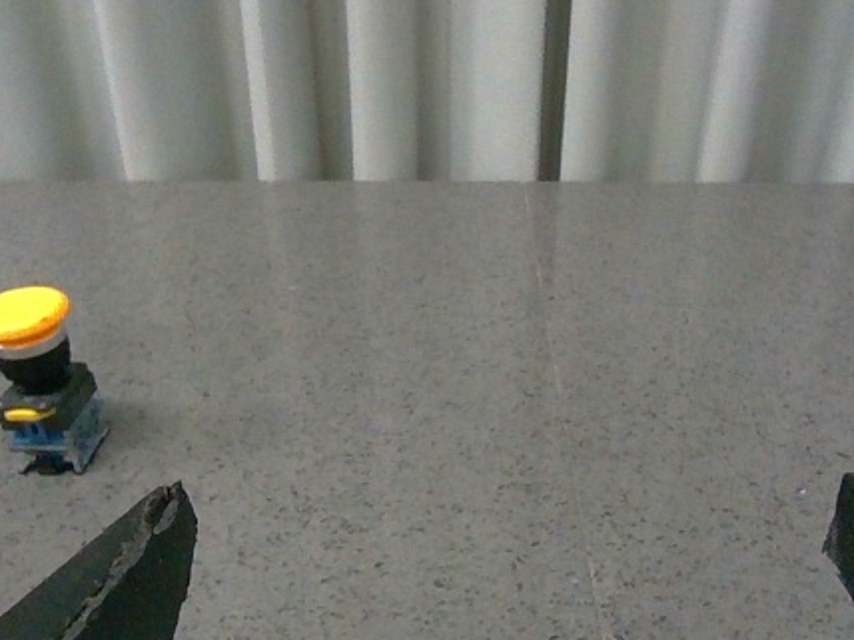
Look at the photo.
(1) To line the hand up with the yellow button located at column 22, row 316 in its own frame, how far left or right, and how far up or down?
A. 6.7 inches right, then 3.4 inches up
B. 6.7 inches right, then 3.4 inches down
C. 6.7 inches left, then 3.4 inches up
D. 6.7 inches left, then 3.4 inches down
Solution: D.
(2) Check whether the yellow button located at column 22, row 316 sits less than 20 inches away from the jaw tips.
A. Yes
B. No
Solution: A.
